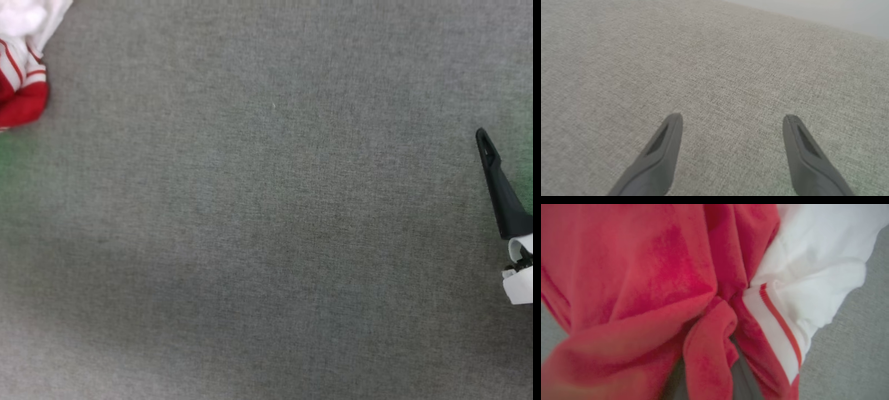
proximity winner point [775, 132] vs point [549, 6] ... Point [775, 132]
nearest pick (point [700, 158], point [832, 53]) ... Point [700, 158]
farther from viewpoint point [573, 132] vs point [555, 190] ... Point [573, 132]
